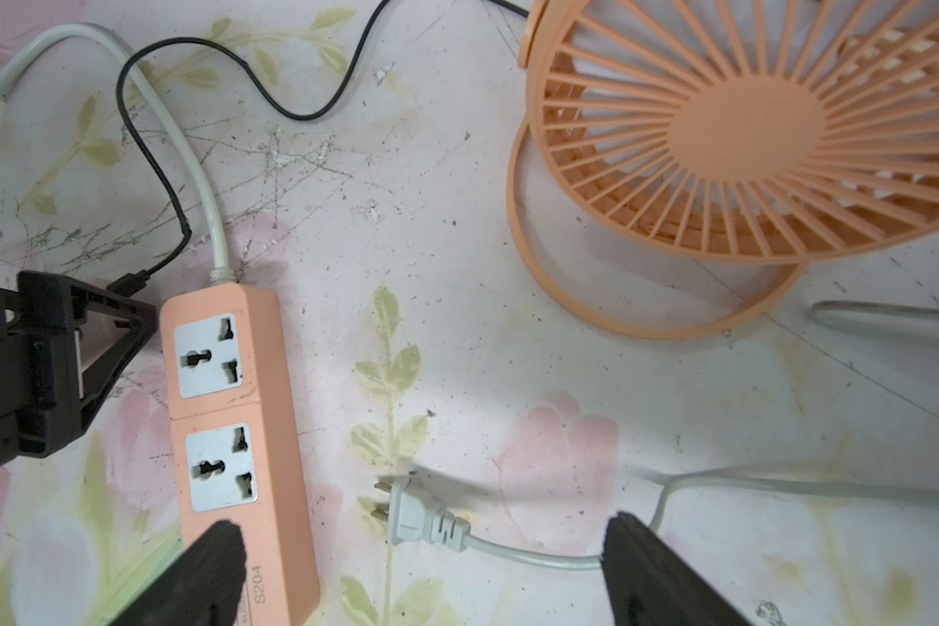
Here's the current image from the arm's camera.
**Question:** Please report the up or down distance, in the wrist camera image, between the gripper's pointing line and the orange fan seen at <752, 120>.
**Answer:** up by 7.5 cm

**Question:** Is the gripper pointing at the white two-pin plug seen at <415, 520> tightly enough, meaning within 5 cm? (Y/N)
**Answer:** N

**Question:** Tell the distance of the fingers tips to the peach-orange power strip seen at <236, 439>.
**Answer:** ~14.1 cm

**Question:** Estimate how far the orange fan seen at <752, 120> sits to the left or right of the gripper tips.
**Answer:** right by 9.4 cm

**Question:** camera to the orange fan seen at <752, 120> distance pls
**Answer:** ~12.1 cm

